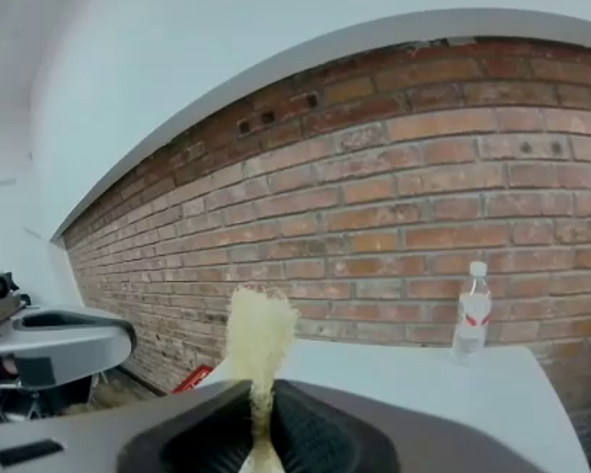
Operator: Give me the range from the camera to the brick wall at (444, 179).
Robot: It's roughly 44.0 centimetres from the lens.
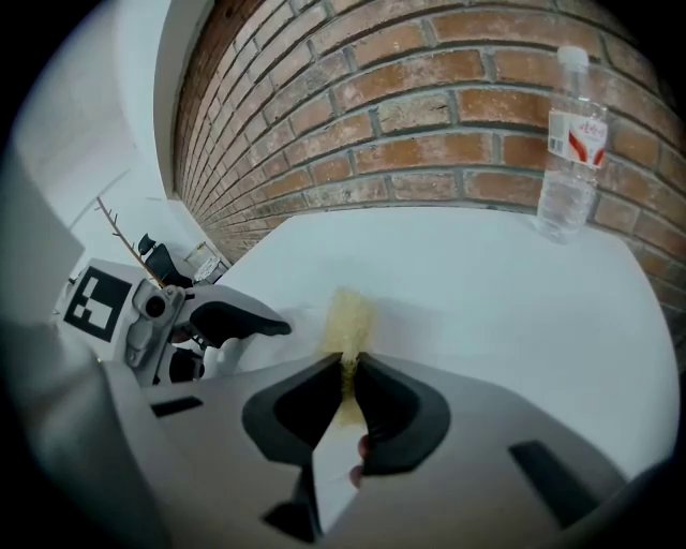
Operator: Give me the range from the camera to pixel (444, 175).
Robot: It's roughly 21.6 centimetres from the lens.
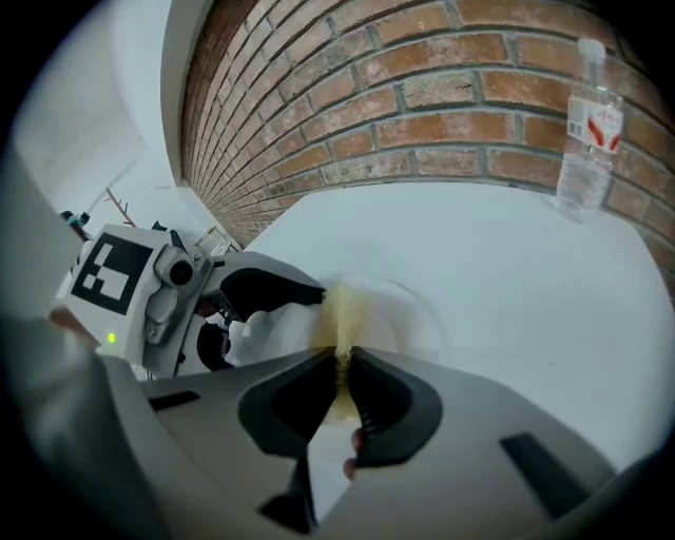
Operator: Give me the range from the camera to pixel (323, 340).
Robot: It's roughly 13.4 centimetres from the lens.
